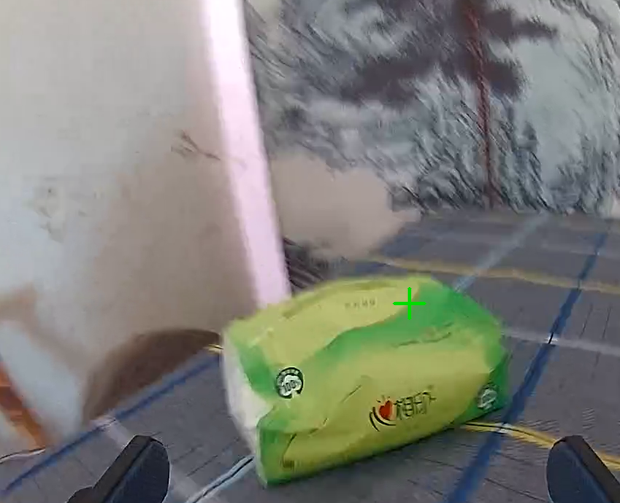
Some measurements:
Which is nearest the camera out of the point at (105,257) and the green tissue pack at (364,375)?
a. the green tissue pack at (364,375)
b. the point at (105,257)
a

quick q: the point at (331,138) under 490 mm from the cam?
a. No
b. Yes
a

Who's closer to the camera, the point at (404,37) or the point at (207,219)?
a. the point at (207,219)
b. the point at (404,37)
b

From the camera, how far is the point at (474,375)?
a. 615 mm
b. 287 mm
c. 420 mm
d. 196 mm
d

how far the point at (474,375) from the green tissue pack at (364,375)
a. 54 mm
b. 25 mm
a

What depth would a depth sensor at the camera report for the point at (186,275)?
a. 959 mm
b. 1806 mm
a

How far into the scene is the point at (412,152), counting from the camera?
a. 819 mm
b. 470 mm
a

